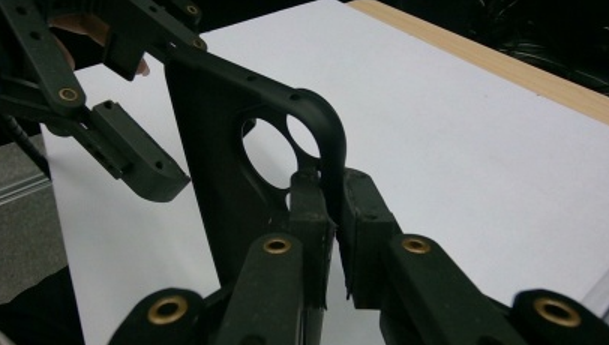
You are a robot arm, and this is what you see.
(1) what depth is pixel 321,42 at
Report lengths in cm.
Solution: 49
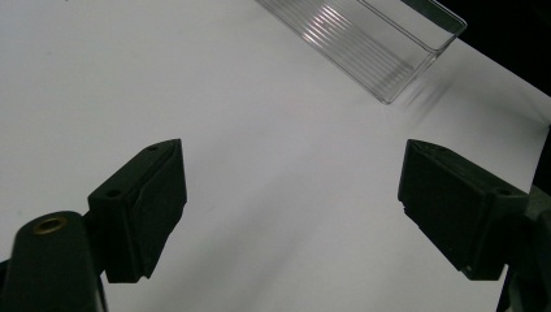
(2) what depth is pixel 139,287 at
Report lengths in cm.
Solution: 16
